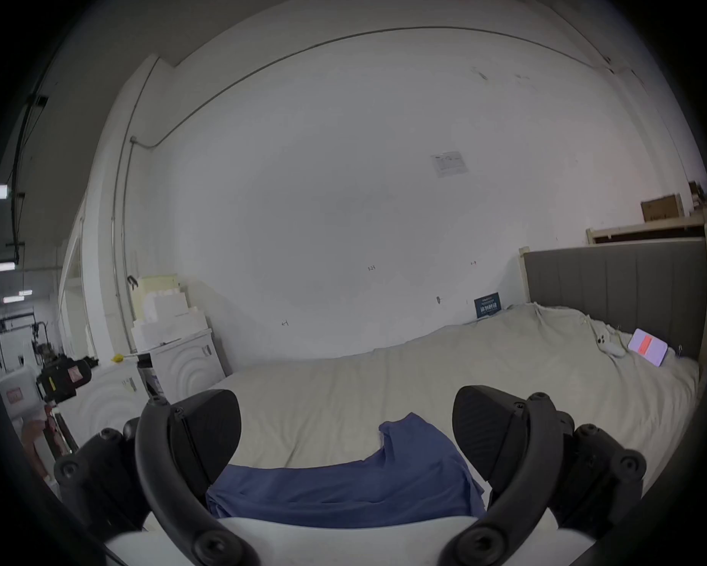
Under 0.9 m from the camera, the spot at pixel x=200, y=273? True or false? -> False.
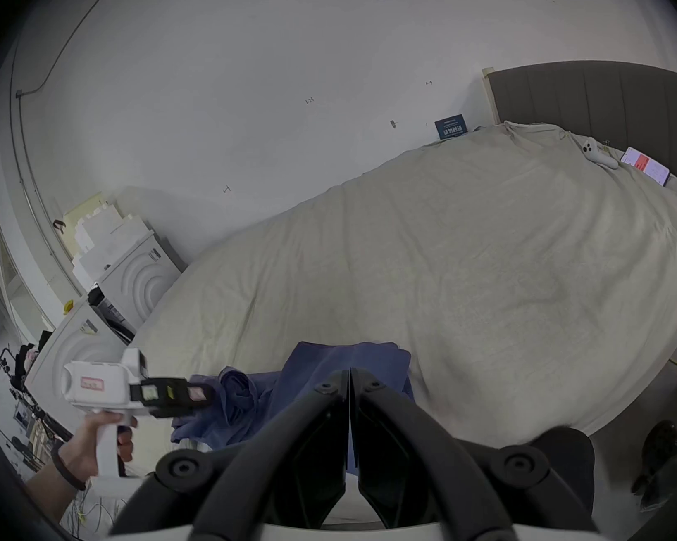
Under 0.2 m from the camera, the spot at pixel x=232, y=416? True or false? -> False.
